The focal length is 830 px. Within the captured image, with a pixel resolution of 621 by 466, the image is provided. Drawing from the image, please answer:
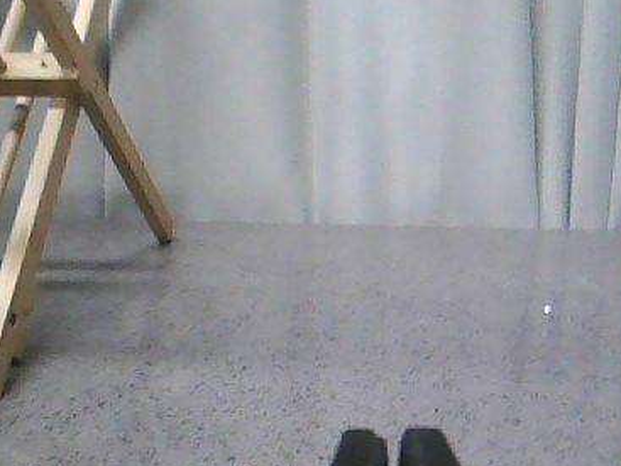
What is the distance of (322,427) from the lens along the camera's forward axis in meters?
0.37

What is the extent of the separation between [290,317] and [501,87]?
0.29 metres

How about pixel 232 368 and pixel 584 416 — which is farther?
pixel 232 368

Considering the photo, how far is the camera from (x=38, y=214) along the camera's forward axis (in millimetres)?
450

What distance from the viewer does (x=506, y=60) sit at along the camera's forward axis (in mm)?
665

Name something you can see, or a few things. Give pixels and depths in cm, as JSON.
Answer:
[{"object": "grey curtain", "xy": [530, 46], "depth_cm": 66.8}, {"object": "bare grey speckled countertop", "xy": [359, 334], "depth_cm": 47.8}]

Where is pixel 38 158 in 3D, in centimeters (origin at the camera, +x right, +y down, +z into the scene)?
(-14.5, -4.0, 46.7)

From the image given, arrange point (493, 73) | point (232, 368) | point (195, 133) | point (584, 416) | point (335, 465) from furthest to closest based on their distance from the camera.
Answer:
point (195, 133)
point (493, 73)
point (232, 368)
point (584, 416)
point (335, 465)

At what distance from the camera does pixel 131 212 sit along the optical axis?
29.20 inches

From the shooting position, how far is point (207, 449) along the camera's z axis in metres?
0.36

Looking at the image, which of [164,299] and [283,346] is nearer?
[283,346]

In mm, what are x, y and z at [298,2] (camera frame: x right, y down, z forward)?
(-9, -185, 683)

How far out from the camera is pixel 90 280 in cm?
58.5

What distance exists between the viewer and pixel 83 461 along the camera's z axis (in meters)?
0.35

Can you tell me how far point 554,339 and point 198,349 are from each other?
0.20m

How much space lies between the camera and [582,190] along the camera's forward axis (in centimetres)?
68.4

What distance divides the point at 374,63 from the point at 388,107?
3.7cm

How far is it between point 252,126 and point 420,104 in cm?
14.2
